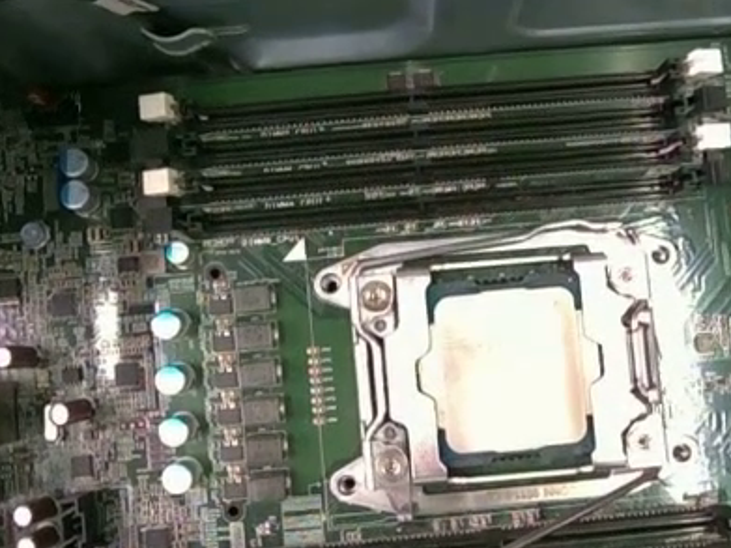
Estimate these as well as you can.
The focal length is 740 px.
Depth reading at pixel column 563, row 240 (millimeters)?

207

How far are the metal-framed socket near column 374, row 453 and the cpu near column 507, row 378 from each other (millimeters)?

42

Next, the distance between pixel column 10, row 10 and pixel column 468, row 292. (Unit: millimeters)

129

